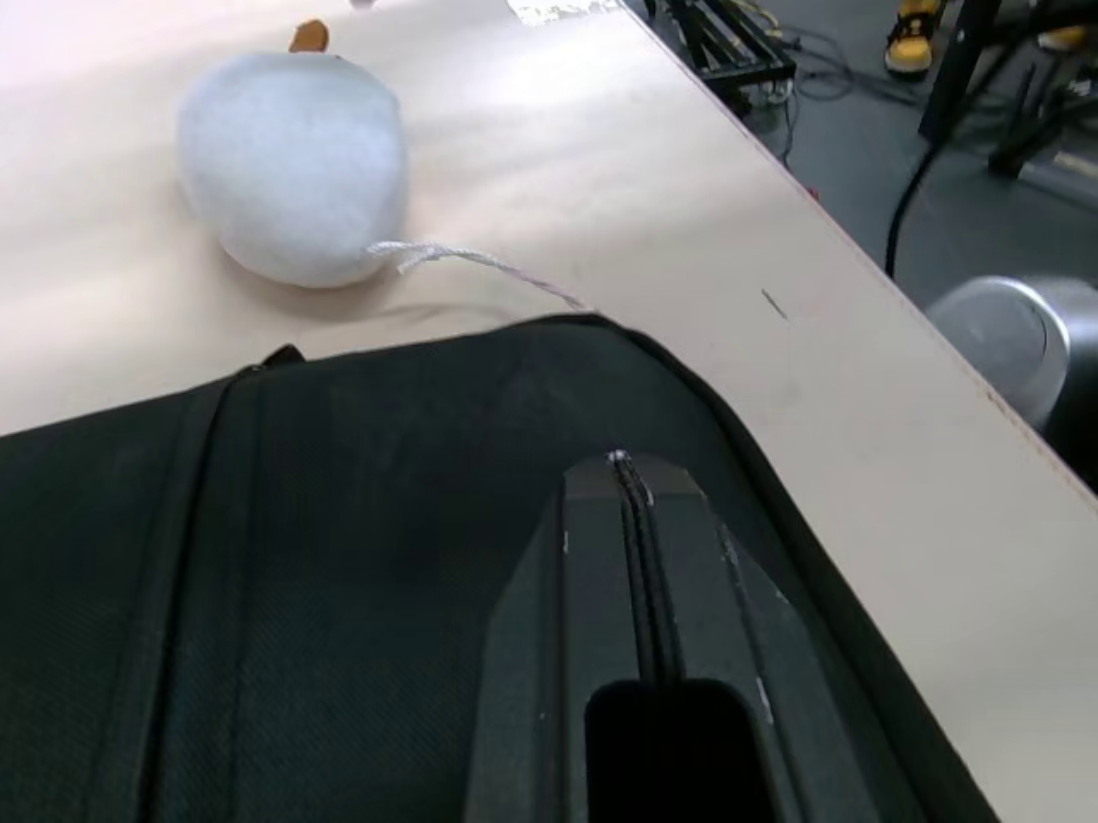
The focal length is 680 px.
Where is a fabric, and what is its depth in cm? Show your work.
Location: (292, 138)
Endpoints: (180, 170), (405, 170)
Apparent size = 405 - 180 = 225 px
Physical size ≈ 6.3 cm
Distance from the camera = focal length × physical size / apparent size = 680 × 6.3 / 225 = 19.0 cm
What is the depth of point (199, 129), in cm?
18.3
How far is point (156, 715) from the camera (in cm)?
9.6
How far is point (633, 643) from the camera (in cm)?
6.2
